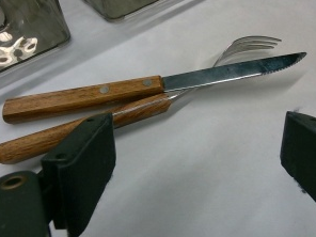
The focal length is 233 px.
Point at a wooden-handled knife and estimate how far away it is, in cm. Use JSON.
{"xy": [141, 87], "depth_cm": 14.9}
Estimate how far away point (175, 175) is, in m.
0.134
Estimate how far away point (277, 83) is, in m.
0.179
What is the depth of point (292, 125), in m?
0.088
